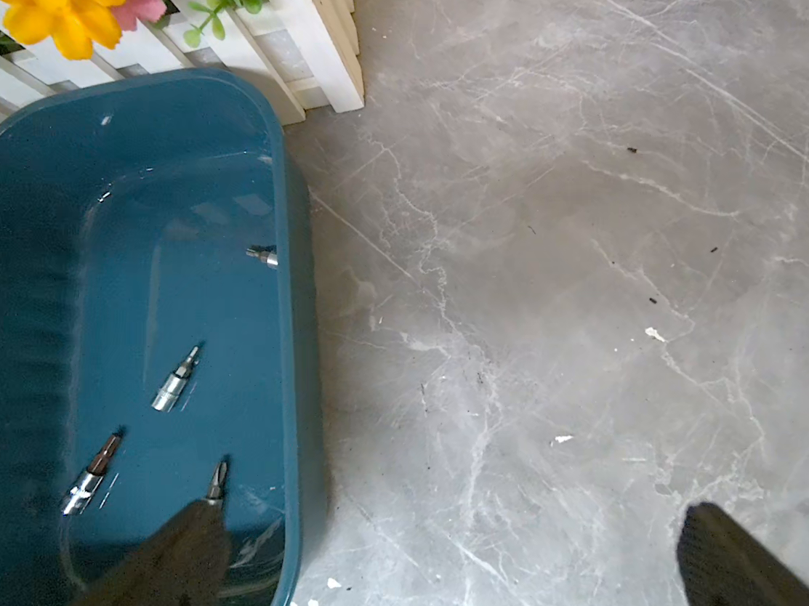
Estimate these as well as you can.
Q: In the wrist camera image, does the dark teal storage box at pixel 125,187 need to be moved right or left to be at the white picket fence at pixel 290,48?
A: Right.
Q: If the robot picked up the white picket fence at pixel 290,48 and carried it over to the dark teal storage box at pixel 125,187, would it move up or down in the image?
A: Down.
